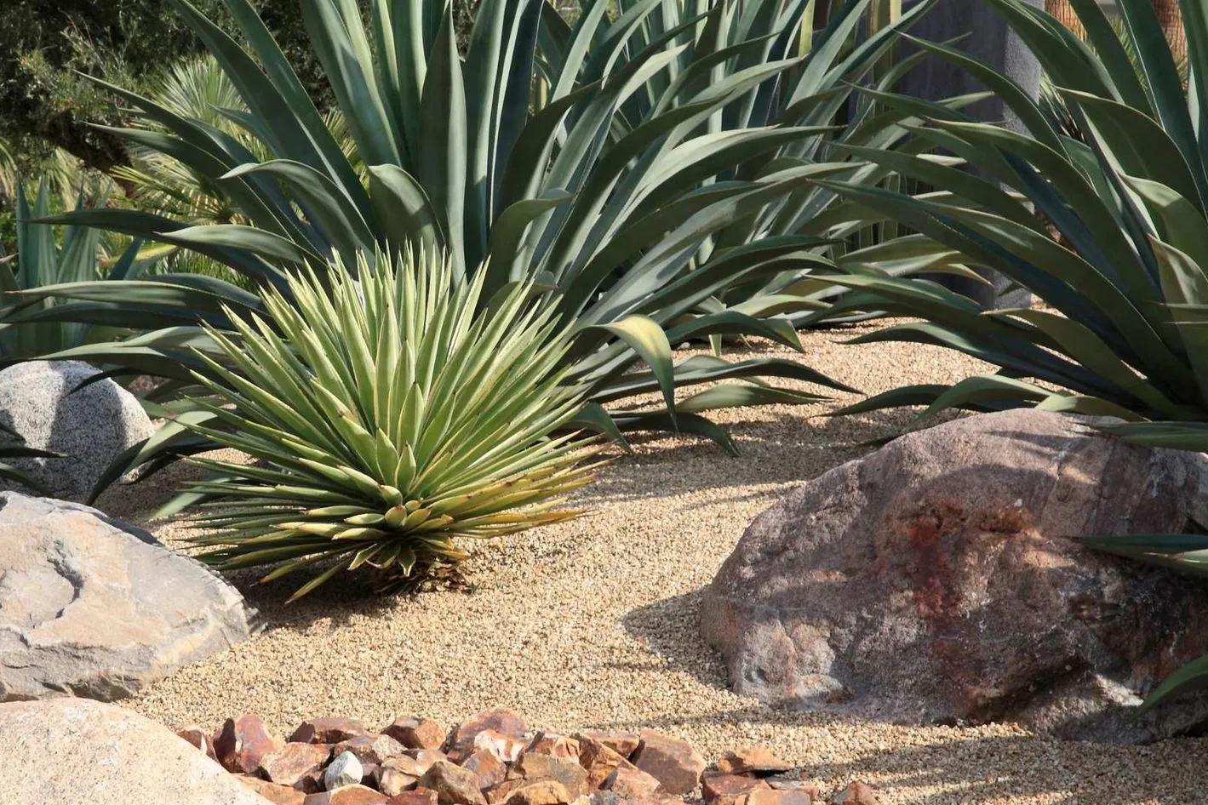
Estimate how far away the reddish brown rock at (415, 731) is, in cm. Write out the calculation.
Edge pixels: (384, 731), (446, 735)
Physical span ~ 13.9 cm
Span in the image = sqrt((446 - 384)**2 + (735 - 731)**2) = 62 px
Focal length ~ 1530 px
Depth = focal length * physical span / span in the image = 1530 * 13.9 / 62 = 343.0 cm
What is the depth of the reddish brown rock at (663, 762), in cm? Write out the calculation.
Edge pixels: (632, 755), (699, 779)
Physical span ~ 14.8 cm
Span in the image = sqrt((699 - 632)**2 + (779 - 755)**2) = 71 px
Depth = focal length * physical span / span in the image = 1530 * 14.8 / 71 = 318.9 cm
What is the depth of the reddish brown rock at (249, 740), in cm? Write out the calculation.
Edge pixels: (263, 721), (223, 766)
Physical span ~ 13.2 cm
Span in the image = sqrt((263 - 223)**2 + (766 - 721)**2) = 60 px
Depth = focal length * physical span / span in the image = 1530 * 13.2 / 60 = 336.6 cm
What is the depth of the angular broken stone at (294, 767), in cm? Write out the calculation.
Edge pixels: (260, 763), (325, 763)
Physical span ~ 13.9 cm
Span in the image = 325 - 260 = 65 px
Depth = focal length * physical span / span in the image = 1530 * 13.9 / 65 = 327.2 cm
